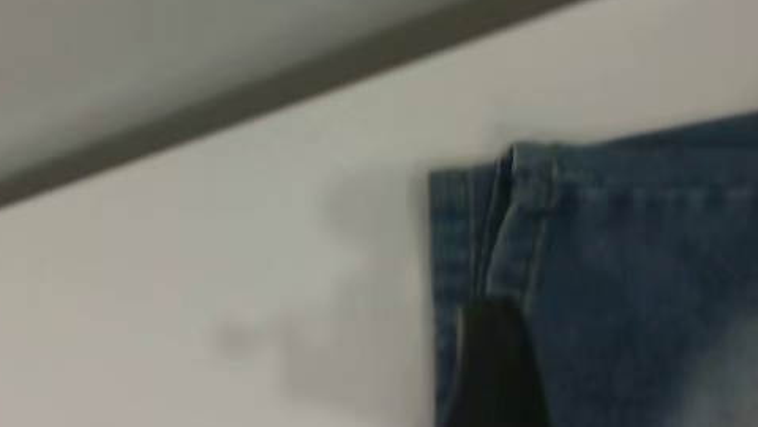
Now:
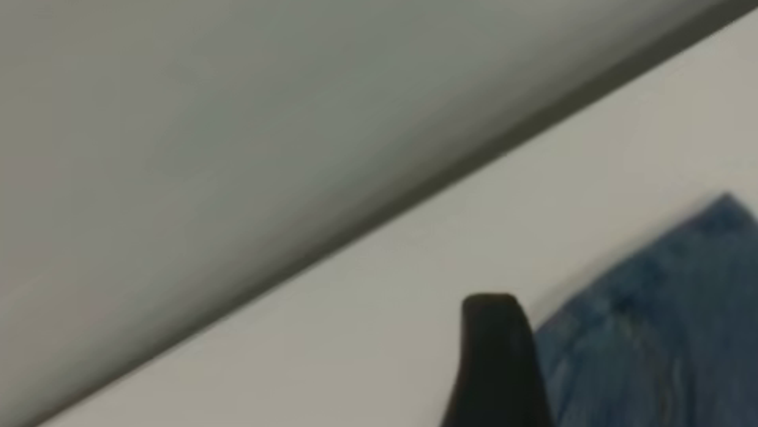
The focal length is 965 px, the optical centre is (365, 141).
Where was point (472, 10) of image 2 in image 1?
out of view
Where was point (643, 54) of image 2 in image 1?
out of view
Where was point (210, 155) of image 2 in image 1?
out of view
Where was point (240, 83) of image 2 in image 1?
out of view
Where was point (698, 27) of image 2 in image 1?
out of view
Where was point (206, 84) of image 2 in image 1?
out of view
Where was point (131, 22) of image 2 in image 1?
out of view
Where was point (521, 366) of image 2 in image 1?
on the gripper
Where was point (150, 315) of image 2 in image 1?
out of view
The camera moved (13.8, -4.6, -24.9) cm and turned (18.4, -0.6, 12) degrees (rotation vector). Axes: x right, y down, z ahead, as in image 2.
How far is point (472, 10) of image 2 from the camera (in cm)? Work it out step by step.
Match in image 1: out of view, so can't triangulate
Estimated depth ≈ 52.2 cm
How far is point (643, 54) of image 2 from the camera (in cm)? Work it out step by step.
Match in image 1: out of view, so can't triangulate
Estimated depth ≈ 65.8 cm
